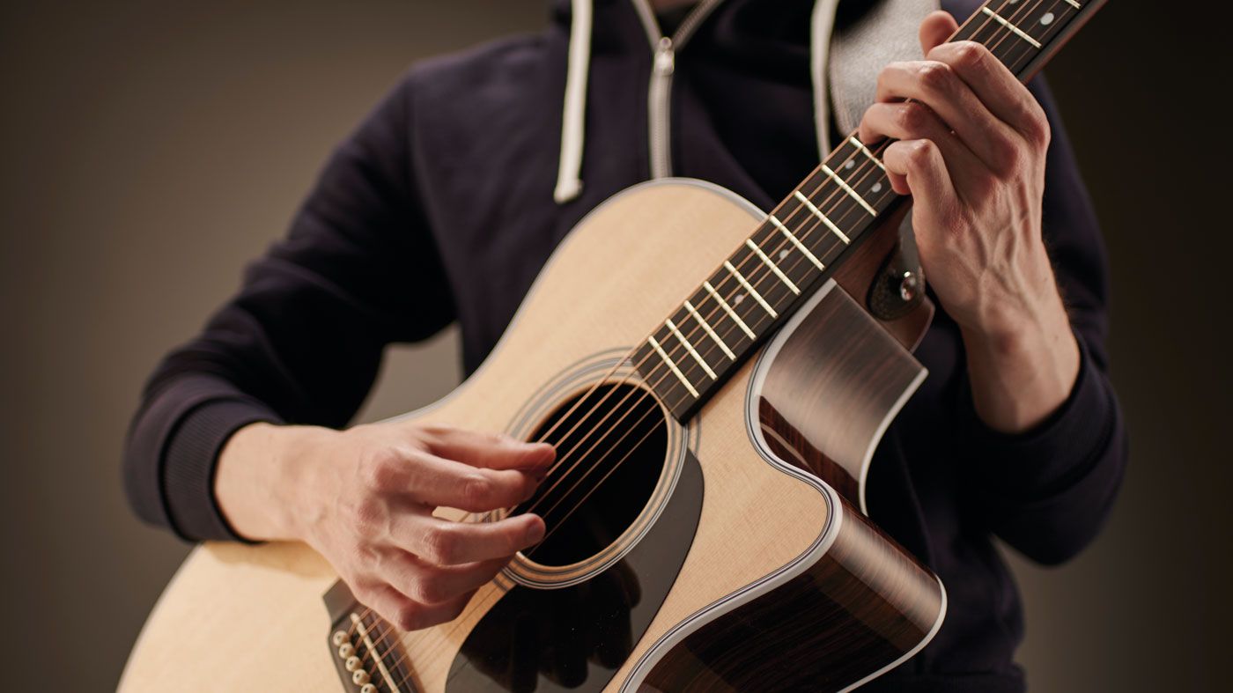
<question>Please tell me the depth of the hoodie sleeve at pixel <1085, 427> as seen from the camera. (Unit: centimetres)</question>
<answer>approx. 70.8 centimetres</answer>
<question>Distance of the guitar string at pixel <665, 375> from the lens? (Unit: centimetres)</question>
<answer>approx. 64.6 centimetres</answer>
<question>Please report the distance between the lens and the ribbed cuff at pixel <1044, 442>. (Unit: centimetres)</question>
<answer>approx. 69.6 centimetres</answer>
<question>From where this photo was taken, how far away is point <706, 556>? (Unit: centimetres)</question>
<answer>approx. 58.6 centimetres</answer>
<question>closer to camera: the guitar bridge or point <214, 427>?</question>
<answer>the guitar bridge</answer>
